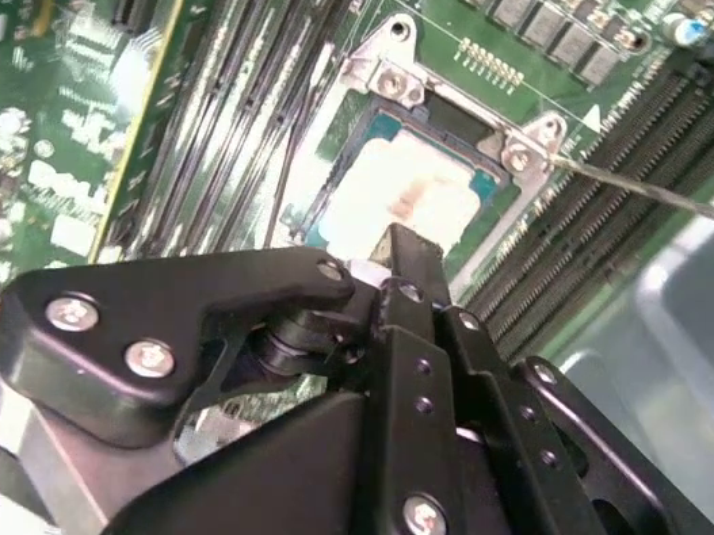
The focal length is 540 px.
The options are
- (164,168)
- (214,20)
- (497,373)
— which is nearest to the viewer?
(497,373)

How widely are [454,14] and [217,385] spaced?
12.1 cm

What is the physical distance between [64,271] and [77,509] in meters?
0.031

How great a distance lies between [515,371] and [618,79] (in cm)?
10.0

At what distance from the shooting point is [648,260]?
193 mm

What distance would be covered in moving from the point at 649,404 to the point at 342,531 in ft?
0.466

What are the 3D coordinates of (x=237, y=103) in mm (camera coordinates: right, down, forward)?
(-37, -50, 168)

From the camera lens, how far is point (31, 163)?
7.16 inches

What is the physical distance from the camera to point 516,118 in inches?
6.65

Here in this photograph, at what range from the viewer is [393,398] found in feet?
0.268

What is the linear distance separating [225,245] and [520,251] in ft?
0.349

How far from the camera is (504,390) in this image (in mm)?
101

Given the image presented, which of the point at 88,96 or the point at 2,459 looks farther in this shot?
the point at 88,96

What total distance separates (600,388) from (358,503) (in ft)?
0.500

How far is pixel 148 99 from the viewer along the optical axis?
137mm

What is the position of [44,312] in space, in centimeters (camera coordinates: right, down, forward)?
(-4.0, 0.6, 6.9)

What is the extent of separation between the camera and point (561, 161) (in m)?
0.165

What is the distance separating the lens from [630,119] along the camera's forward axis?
0.167m

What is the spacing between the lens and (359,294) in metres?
0.125

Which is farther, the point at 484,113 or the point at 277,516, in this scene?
the point at 484,113

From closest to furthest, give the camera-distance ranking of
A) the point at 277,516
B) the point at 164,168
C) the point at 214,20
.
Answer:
the point at 277,516 → the point at 214,20 → the point at 164,168

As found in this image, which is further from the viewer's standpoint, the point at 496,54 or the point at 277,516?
the point at 496,54

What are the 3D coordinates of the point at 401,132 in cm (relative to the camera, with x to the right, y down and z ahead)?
(1.4, -4.1, 16.6)
